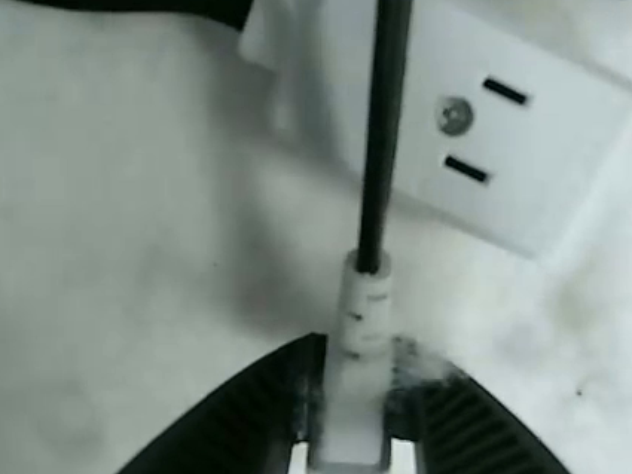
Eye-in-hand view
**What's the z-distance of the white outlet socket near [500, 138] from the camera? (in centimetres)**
around 9.7 centimetres

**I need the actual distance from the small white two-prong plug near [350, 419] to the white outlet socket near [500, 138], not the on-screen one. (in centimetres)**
around 5.2 centimetres

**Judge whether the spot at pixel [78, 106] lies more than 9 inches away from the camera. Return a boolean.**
false

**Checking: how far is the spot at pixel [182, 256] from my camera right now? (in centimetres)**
around 12.2 centimetres

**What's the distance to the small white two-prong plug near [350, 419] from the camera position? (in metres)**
around 0.112 metres

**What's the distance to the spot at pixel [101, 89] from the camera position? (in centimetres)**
around 11.5 centimetres

